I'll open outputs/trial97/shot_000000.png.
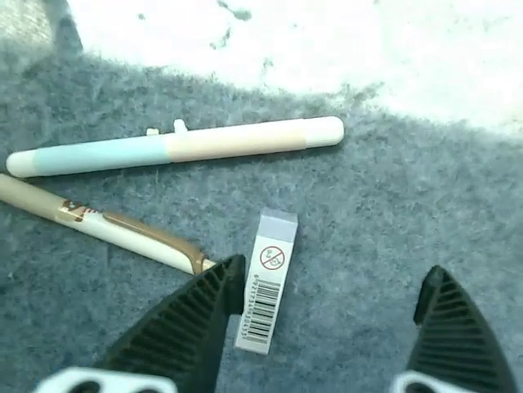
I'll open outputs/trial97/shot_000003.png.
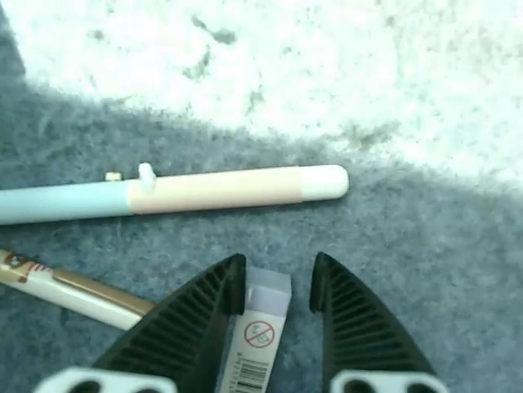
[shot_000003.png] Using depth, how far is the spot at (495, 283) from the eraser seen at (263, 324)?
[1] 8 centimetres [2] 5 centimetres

1

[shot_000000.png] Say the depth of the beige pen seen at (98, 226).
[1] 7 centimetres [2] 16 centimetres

2

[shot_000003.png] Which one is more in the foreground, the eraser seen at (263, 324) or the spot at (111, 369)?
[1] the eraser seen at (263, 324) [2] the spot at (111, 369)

2

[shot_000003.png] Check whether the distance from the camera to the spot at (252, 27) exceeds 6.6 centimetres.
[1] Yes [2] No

1

